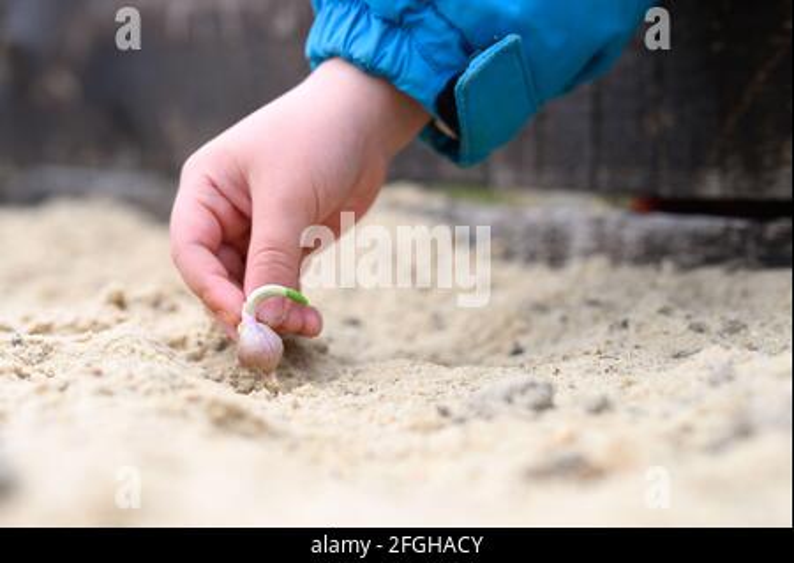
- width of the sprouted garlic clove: 1.5 cm.
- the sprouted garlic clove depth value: 47.3 cm.
